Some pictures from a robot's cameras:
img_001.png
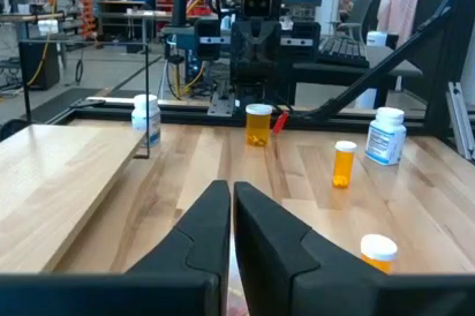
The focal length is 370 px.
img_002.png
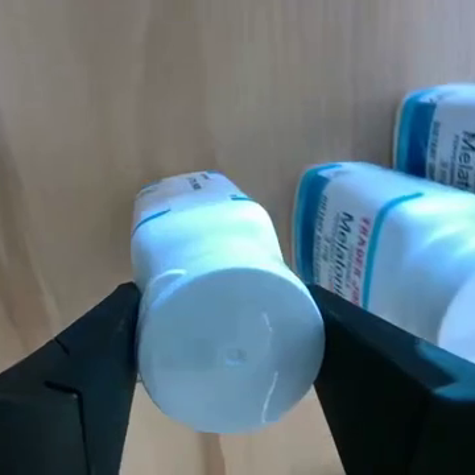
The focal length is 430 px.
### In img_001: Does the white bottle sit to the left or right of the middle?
right

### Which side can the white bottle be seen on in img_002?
right

